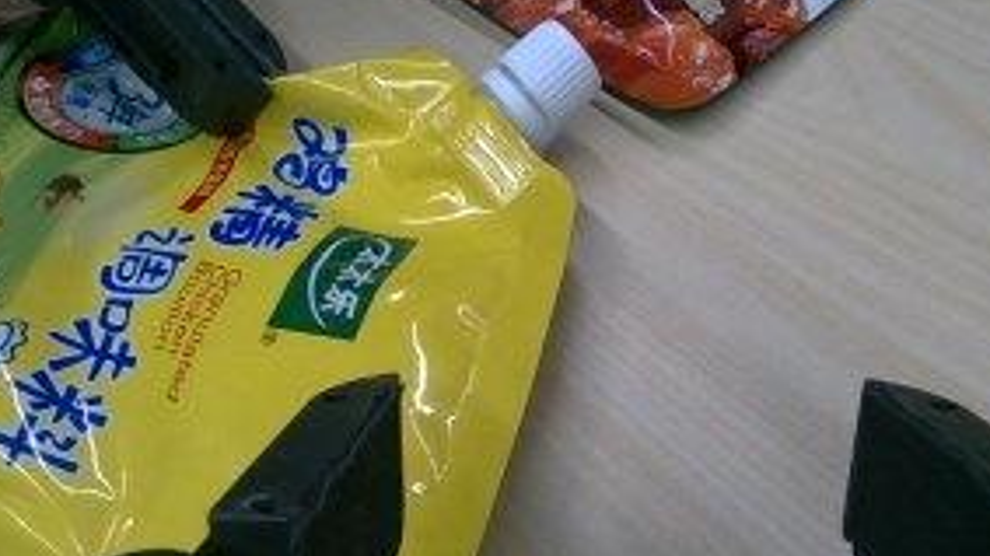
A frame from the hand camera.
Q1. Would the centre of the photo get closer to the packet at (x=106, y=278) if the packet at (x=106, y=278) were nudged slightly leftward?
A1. no

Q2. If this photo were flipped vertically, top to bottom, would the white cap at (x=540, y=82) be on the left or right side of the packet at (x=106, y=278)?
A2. right

